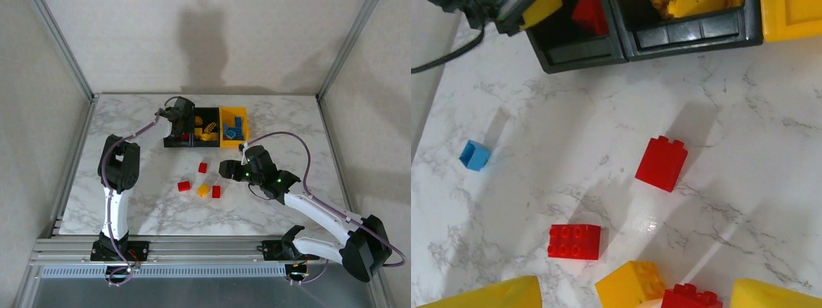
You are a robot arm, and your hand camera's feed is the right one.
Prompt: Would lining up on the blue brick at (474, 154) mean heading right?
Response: nope

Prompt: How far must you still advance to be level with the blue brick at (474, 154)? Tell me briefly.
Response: Roughly 31.5 centimetres ahead of the tips.

